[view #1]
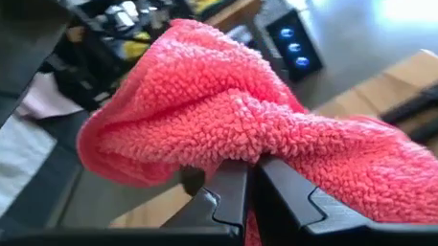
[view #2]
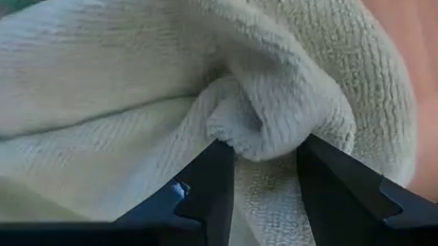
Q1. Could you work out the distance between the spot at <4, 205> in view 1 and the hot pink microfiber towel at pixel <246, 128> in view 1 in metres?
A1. The actual distance between the spot at <4, 205> in view 1 and the hot pink microfiber towel at pixel <246, 128> in view 1 is close to 3.15 meters.

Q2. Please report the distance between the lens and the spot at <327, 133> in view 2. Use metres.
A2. Judging by eye, the spot at <327, 133> in view 2 is 0.10 meters from the camera.

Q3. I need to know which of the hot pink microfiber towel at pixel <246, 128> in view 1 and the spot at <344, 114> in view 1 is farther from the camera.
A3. As for the hot pink microfiber towel at pixel <246, 128> in view 1 and the spot at <344, 114> in view 1, the farther away is the spot at <344, 114> in view 1.

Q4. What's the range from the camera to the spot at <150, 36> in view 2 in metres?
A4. Looking through the camera, the spot at <150, 36> in view 2 is about 0.10 meters away.

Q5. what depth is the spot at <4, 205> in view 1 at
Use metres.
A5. The range from the camera to the spot at <4, 205> in view 1 is 2.61 meters.

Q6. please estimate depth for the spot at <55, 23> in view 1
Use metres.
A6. The camera's distance to the spot at <55, 23> in view 1 comes out to 0.21 meters.

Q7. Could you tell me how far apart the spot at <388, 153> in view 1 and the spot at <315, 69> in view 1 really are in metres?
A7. A string stretched from the spot at <388, 153> in view 1 to the spot at <315, 69> in view 1 would measure 2.15 meters.

